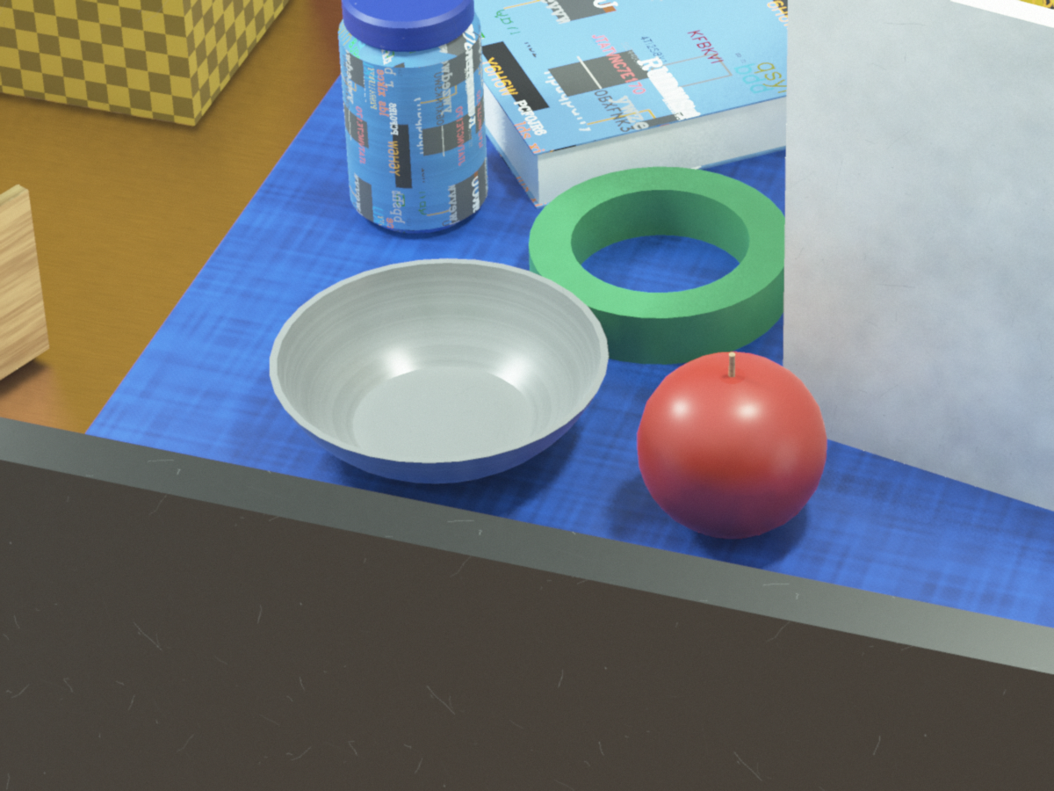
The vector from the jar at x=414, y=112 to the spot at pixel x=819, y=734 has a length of 0.5 m.
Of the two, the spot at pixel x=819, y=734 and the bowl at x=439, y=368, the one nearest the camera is the spot at pixel x=819, y=734.
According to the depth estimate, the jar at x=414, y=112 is 1.6 m from the camera.
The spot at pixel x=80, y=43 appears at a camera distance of 3.3 m.
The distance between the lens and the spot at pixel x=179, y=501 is 1.2 m.
